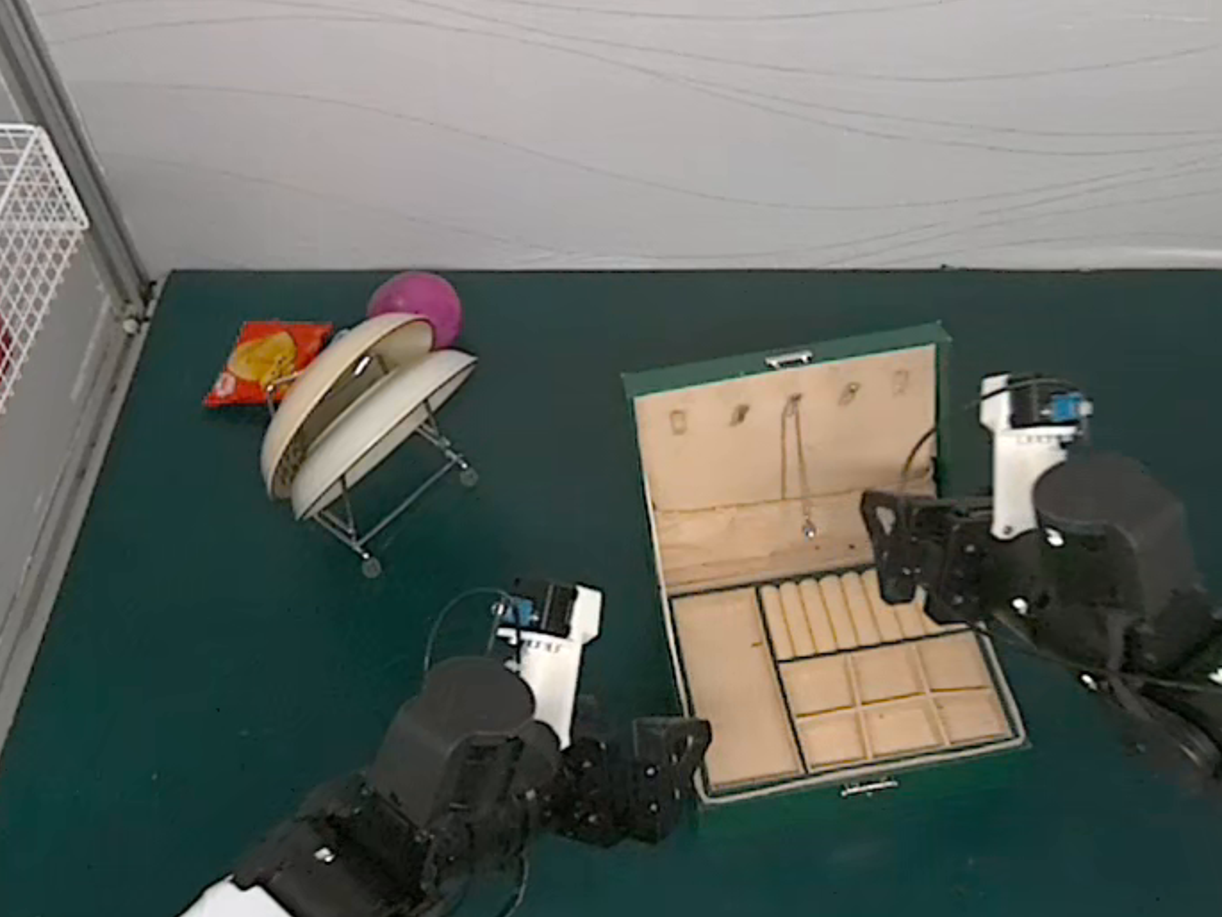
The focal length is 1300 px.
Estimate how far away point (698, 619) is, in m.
0.952
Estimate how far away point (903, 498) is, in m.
0.727
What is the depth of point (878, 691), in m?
0.916
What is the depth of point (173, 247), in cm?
123.8
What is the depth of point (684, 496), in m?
0.933
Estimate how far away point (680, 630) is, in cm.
94.0
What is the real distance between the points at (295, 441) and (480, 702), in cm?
34.5
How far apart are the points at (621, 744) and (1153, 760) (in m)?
0.283
